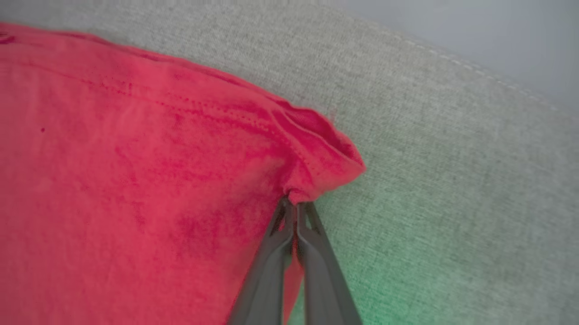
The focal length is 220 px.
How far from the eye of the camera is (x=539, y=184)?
115 mm

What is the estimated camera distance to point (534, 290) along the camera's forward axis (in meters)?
0.108

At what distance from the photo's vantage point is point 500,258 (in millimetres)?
109

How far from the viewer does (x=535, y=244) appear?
0.111 meters

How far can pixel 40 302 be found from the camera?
0.107m
